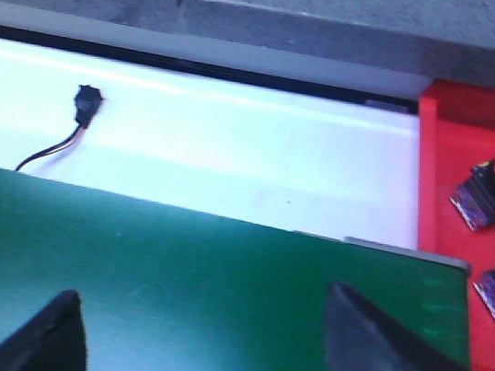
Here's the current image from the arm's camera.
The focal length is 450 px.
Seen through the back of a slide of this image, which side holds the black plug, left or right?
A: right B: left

A: right

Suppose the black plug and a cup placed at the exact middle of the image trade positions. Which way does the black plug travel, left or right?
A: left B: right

B: right

